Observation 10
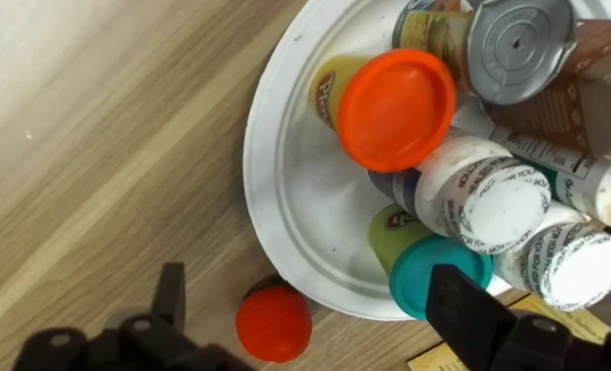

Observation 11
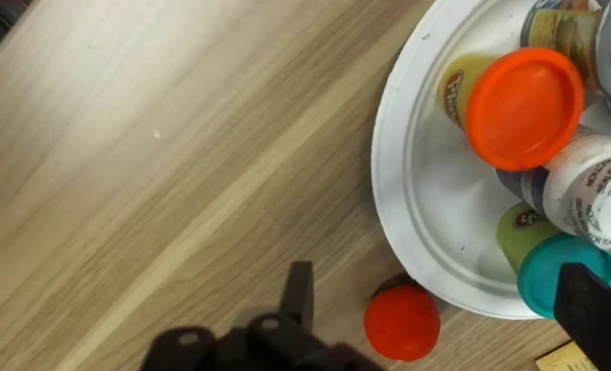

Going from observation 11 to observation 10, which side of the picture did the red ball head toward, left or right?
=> Left
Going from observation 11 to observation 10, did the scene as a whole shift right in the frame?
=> No
